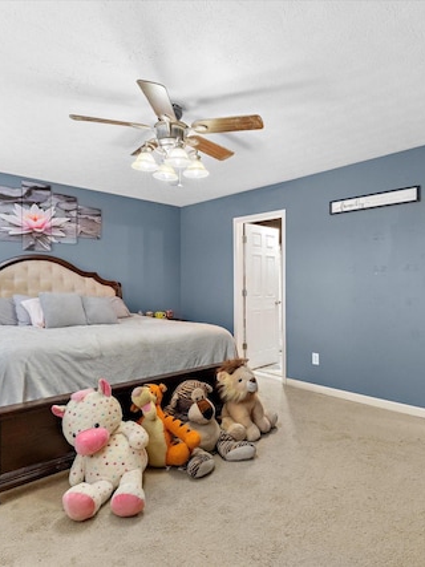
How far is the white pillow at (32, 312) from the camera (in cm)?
368.4
